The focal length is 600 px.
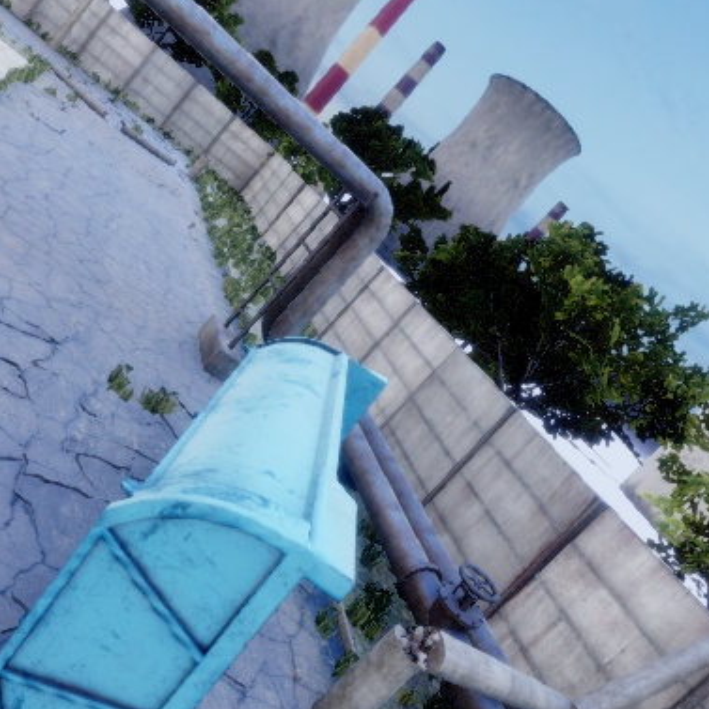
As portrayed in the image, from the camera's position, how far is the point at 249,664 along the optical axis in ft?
23.5

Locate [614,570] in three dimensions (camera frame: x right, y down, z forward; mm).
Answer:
(4327, 3543, 10739)

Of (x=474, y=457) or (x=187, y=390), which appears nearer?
(x=187, y=390)

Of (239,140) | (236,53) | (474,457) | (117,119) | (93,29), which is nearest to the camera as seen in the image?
(236,53)

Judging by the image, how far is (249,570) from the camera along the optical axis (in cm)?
417

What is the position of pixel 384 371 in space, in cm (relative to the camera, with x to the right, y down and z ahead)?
(85, 39, 1785)

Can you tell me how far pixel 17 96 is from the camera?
1783cm

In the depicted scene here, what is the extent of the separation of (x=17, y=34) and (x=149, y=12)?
1395 cm

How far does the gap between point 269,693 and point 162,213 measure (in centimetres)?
1660

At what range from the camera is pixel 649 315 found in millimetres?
17203

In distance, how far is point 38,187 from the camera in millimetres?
13536

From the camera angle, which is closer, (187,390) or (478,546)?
(187,390)

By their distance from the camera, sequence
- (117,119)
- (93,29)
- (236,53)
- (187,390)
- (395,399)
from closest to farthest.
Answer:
(236,53)
(187,390)
(395,399)
(117,119)
(93,29)

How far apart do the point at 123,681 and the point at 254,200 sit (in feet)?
108

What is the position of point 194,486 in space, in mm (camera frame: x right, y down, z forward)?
(-1132, 899, 4306)

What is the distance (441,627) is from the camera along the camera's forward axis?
8932mm

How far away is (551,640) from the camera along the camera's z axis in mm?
10910

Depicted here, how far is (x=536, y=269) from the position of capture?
16.8m

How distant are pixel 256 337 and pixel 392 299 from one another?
4816 millimetres

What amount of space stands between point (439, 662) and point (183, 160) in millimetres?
31012

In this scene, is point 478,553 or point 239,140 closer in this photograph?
point 478,553

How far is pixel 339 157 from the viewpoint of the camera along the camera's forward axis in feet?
37.3

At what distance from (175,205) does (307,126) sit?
13.2m
